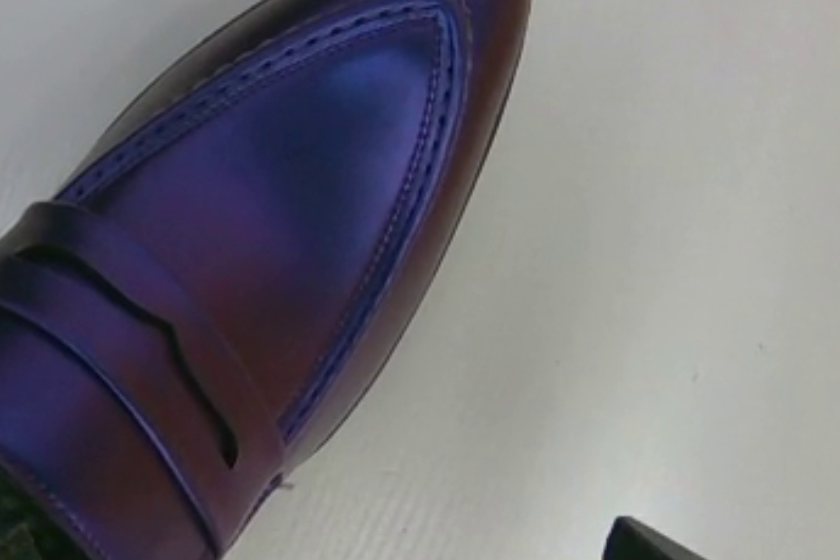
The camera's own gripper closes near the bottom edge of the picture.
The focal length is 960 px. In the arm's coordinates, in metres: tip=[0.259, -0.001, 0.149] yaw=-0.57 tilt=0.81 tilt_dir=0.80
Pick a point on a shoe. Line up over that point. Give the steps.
Shoe: at (176, 327)
Where the gripper would land: (253, 479)
Error right in the image ≈ -0.017 m
Error up in the image ≈ 0.034 m
Image right, in the arm's axes = (cos(yaw), sin(yaw)) = (cos(-0.57), sin(-0.57)) = (0.842, -0.540)
Image up, in the arm's axes = (-sin(yaw), cos(yaw)) = (0.540, 0.842)
Move = error right * image right + error up * image up = -0.017 * (0.842, -0.540) + 0.034 * (0.540, 0.842) = (0.004, 0.038) m
Target = tip + move = (0.259, -0.001) + (0.004, 0.038) = (0.263, 0.037) m
Length of the move = sqrt(0.004^2 + 0.038^2) = 0.038 m
Already lined up (within 0.02 m)? 0.038 >= 0.02, so no
